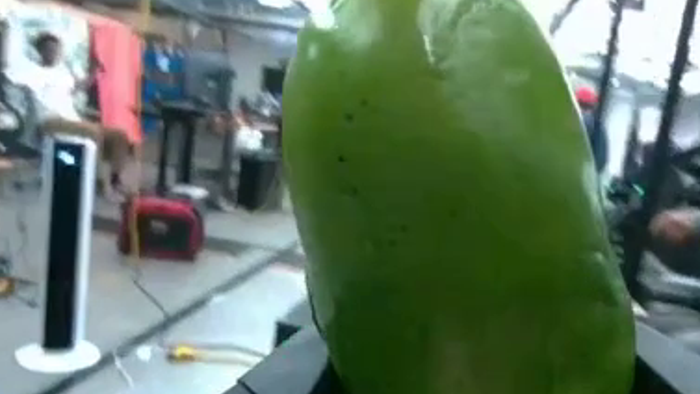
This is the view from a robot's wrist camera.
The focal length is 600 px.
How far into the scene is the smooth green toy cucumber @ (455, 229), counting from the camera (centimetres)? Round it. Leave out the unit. 7
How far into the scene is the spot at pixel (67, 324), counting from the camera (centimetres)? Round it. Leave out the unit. 262
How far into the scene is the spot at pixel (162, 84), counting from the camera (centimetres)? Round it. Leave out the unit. 522
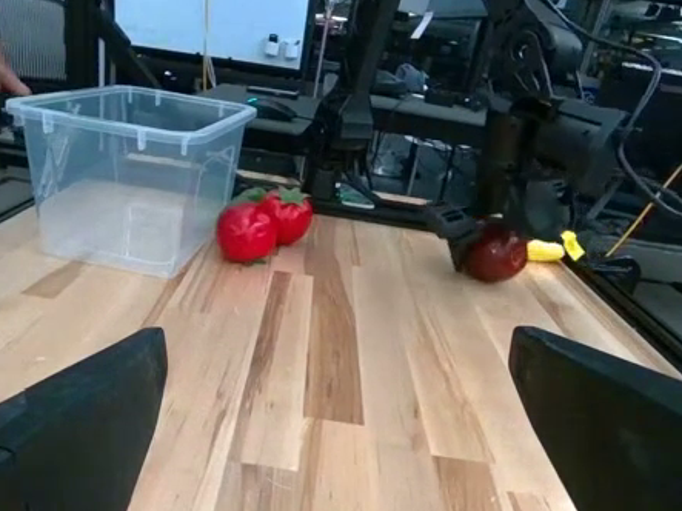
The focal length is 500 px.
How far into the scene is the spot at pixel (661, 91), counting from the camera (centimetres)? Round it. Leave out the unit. 221
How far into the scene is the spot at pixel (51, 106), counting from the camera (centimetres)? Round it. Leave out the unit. 48
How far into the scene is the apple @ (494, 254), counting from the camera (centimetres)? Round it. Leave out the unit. 60
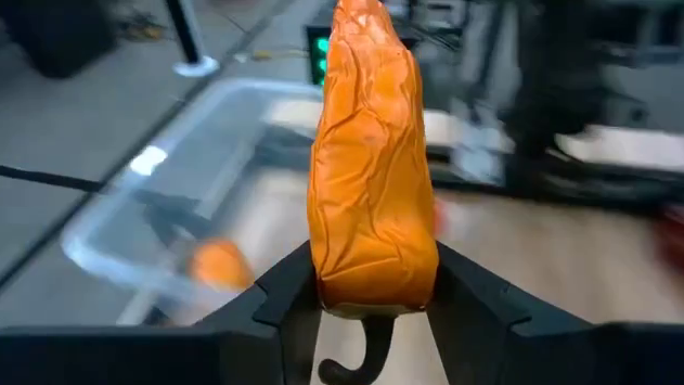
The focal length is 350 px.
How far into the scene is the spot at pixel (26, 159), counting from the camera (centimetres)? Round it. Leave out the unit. 203
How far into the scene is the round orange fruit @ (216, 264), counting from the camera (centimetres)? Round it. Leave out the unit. 33
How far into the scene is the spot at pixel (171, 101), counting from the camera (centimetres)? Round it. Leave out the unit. 241
